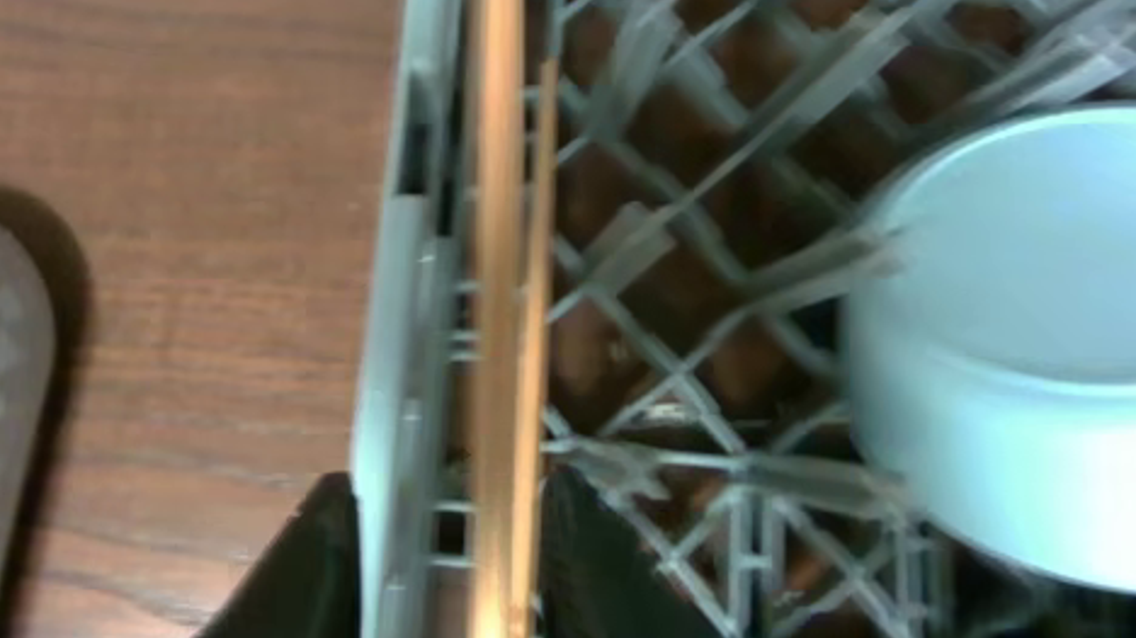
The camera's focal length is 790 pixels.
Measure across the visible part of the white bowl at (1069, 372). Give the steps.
Real span ≈ 11.1 cm
Edges: (1038, 117), (1038, 573)
Apparent span = 573 - 117 = 456 px
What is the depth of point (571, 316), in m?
0.26
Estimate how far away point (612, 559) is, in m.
0.07
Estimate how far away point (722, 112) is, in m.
0.27
